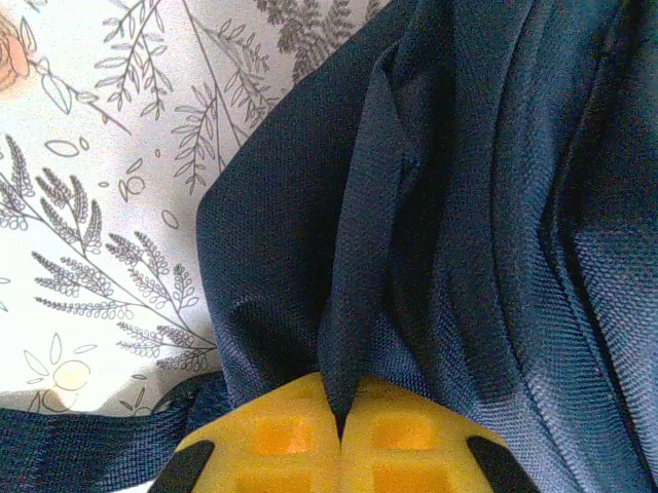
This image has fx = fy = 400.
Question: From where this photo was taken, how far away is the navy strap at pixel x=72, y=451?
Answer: 130mm.

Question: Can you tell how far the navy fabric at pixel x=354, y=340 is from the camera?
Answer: 85mm.

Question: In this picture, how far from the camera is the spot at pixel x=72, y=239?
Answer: 130mm.

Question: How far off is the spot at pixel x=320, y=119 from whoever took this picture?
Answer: 121mm.

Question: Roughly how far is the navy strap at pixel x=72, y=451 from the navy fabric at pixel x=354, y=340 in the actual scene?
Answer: 112mm.

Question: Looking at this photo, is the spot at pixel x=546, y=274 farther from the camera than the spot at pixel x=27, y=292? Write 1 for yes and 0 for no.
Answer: 0

